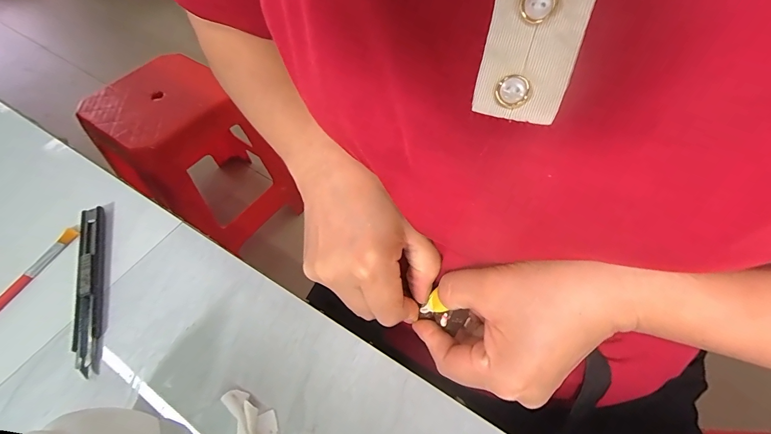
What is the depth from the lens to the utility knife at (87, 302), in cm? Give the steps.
Edges: (96, 206), (86, 378)
True size parallel to the image plane ≈ 12.7 cm
Size in pixels = √((96 - 86)² + (378 - 206)²) = 172 px
Focal length ≈ 370 px
Depth = focal length · true size / size in pixels = 370 · 12.7 / 172 = 27.3 cm
